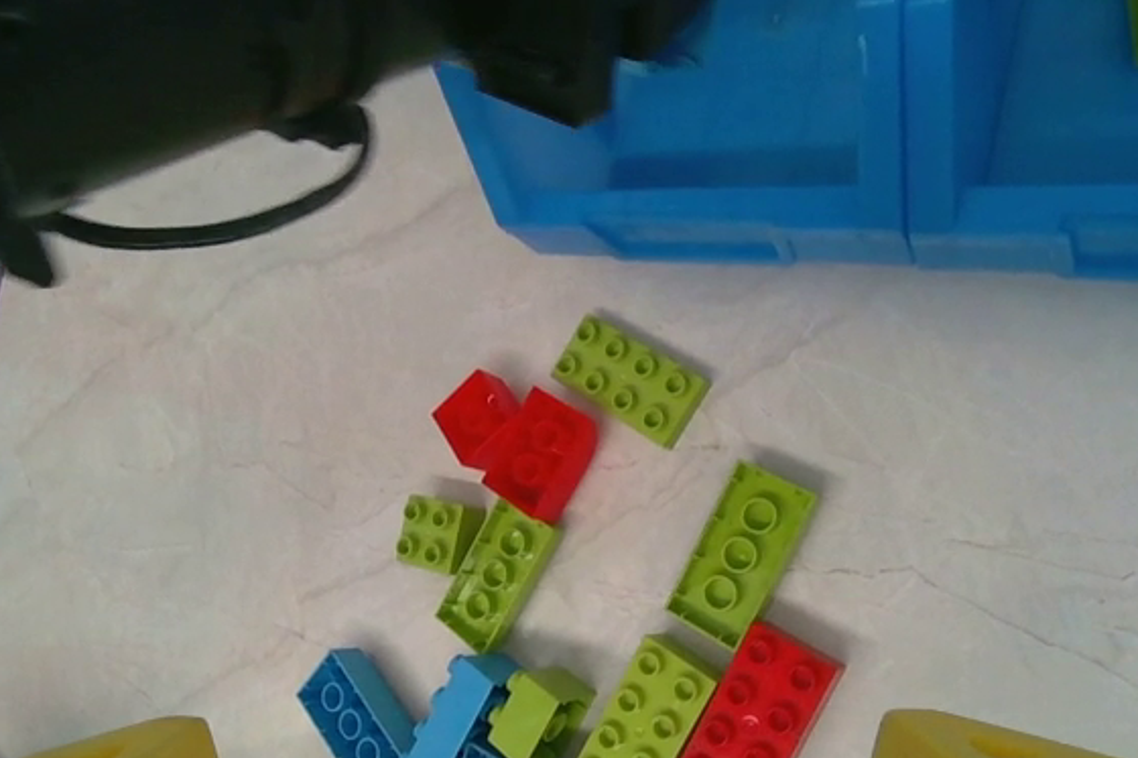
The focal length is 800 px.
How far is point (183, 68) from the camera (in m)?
0.124
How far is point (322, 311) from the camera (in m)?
0.446
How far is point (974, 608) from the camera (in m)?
0.261
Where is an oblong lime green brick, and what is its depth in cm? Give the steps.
Pixel: (635, 744)
Opposite edges: (604, 709), (682, 748)
Size in pixels = √((682 − 604)² + (748 − 709)²) = 87 px
True size ≈ 3.2 cm
Depth = focal length × true size ÷ size in pixels = 800 × 3.2 ÷ 87 = 29.4 cm
